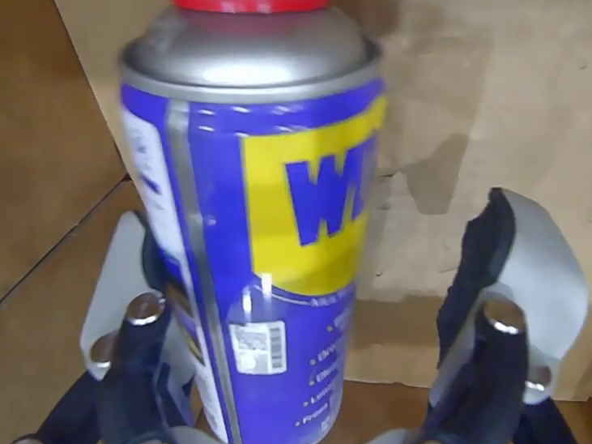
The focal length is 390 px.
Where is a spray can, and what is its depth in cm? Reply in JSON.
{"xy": [253, 93], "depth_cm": 6.2}
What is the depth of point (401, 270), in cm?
16.8
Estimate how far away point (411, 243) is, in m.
0.158
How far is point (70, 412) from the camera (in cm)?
7.6
